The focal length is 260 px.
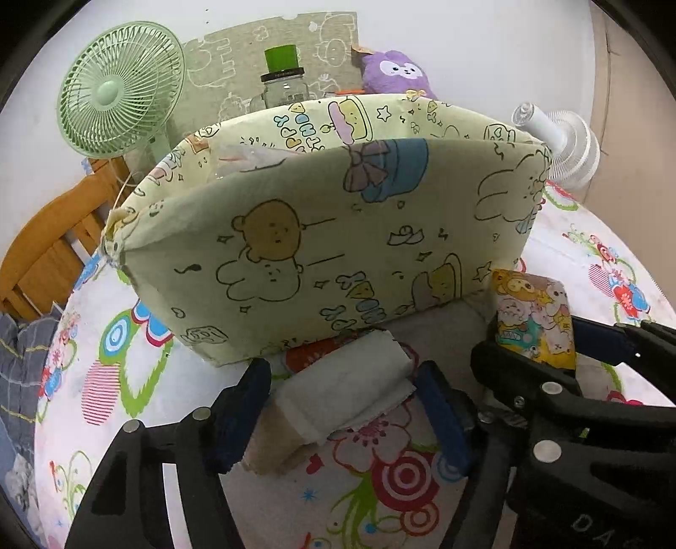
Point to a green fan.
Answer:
(118, 93)

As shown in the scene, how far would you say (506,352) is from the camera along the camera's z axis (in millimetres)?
83

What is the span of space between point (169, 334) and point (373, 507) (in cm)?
16.4

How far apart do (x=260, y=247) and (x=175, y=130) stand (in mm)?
553

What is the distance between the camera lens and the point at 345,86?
0.429m

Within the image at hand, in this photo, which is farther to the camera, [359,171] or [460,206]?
[460,206]

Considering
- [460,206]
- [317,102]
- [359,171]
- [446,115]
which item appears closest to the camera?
[359,171]

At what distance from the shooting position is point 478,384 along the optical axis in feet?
0.368

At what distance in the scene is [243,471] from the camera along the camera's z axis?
9.6cm

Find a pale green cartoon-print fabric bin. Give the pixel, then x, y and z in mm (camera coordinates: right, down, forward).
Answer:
(321, 237), at (-6, -19, 83)

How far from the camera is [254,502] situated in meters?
0.085

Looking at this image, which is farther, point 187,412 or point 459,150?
point 187,412

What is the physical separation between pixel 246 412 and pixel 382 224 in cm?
8.1

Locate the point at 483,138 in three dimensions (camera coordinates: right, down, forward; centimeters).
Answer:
(8.4, -9.3, 11.7)

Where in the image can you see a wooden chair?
(47, 249)

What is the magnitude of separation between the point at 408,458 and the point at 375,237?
0.094 meters

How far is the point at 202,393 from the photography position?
123 mm

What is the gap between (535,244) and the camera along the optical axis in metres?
0.173

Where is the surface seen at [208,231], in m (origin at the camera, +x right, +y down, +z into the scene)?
(-0.038, -0.018, 0.067)

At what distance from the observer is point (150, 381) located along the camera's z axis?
128 millimetres
